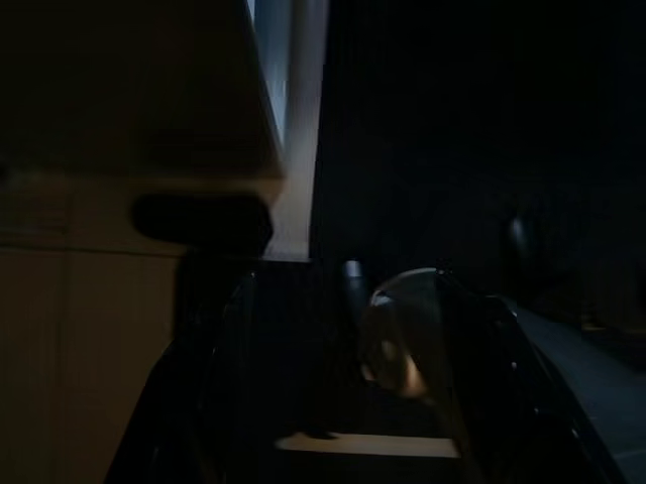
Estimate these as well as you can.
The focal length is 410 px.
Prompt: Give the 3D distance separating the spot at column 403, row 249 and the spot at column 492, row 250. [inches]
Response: 6.3 in

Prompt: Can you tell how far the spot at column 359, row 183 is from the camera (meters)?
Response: 0.734 m

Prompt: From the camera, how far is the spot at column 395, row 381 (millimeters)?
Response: 303 mm

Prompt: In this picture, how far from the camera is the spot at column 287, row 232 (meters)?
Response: 0.713 m

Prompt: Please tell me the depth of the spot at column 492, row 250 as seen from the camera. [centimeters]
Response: 73.1 cm

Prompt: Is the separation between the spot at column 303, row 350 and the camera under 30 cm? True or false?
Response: False

